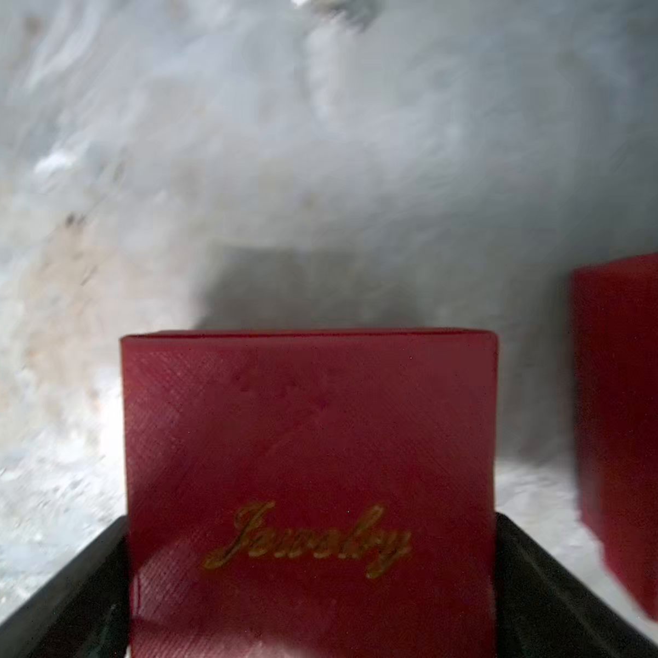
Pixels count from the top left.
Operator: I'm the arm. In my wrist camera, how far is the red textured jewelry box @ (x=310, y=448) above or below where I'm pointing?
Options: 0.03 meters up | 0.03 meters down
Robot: 0.03 meters up
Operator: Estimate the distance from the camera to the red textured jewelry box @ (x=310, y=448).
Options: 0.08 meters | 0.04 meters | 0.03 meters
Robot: 0.08 meters
